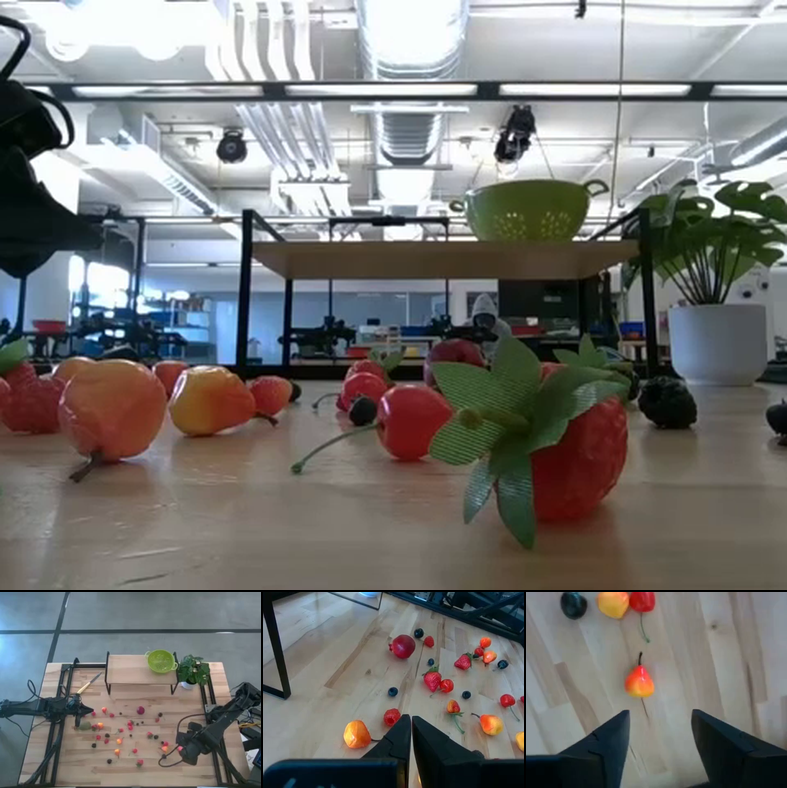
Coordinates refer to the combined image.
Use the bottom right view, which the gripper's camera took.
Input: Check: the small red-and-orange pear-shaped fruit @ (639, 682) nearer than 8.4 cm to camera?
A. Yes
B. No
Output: B. No
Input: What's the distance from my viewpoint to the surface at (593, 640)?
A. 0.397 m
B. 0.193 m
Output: B. 0.193 m
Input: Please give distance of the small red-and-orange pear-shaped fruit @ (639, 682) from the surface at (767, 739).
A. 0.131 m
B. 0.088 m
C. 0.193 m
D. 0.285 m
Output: C. 0.193 m
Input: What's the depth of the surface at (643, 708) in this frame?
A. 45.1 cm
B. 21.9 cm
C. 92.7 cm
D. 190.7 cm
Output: B. 21.9 cm
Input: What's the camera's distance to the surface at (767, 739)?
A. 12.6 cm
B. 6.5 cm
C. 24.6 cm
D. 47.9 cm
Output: C. 24.6 cm
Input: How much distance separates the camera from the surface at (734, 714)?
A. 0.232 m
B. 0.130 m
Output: A. 0.232 m
